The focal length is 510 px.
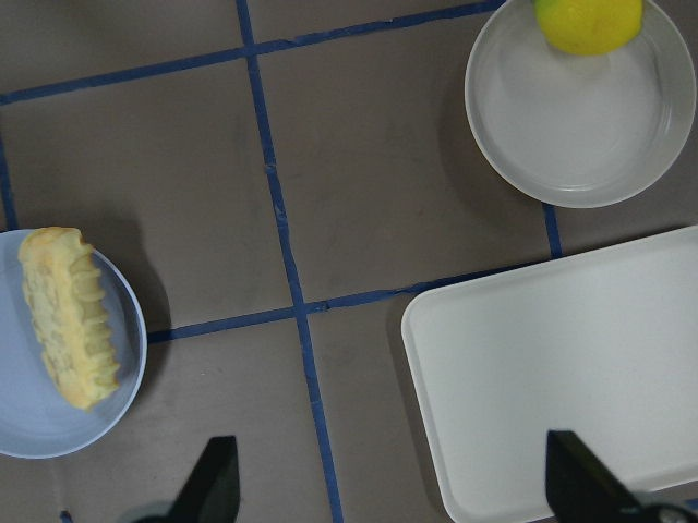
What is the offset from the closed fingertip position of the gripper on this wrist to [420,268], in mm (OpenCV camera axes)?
(51, -51, 298)

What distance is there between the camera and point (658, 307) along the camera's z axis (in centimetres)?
45.4

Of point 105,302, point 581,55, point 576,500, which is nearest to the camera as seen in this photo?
point 576,500

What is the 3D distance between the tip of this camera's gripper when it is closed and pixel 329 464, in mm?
329

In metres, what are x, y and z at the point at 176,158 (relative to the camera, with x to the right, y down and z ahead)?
(-0.159, -0.094, 0.460)

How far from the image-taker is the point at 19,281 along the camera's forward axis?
46.1 cm

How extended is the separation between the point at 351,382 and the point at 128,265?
0.230m

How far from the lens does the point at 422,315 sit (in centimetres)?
45.7

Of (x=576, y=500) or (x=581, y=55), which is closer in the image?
(x=576, y=500)

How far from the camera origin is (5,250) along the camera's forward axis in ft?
1.471

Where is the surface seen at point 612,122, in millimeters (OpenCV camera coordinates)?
(232, -124, 450)

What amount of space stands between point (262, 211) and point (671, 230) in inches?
14.56

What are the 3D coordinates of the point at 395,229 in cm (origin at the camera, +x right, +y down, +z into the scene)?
(4.0, -2.9, 45.8)

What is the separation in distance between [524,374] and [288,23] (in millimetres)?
382

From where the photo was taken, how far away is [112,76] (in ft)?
1.509

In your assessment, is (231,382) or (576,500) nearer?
(576,500)

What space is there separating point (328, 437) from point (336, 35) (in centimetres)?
36.5

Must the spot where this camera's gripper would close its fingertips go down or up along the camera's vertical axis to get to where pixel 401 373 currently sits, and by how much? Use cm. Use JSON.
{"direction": "down", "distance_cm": 4.4}

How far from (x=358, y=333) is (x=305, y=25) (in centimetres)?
28.3

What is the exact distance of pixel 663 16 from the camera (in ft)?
1.402

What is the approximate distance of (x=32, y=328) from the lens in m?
0.462

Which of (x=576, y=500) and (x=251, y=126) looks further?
(x=251, y=126)

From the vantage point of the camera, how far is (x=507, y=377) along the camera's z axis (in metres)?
0.457

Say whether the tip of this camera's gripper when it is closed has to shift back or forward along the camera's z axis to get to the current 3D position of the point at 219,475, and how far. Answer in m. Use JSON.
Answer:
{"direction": "back", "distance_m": 0.034}

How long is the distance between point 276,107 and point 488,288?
0.251 metres

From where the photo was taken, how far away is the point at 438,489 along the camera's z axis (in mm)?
461

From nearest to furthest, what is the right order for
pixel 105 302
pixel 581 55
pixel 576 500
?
pixel 576 500
pixel 581 55
pixel 105 302
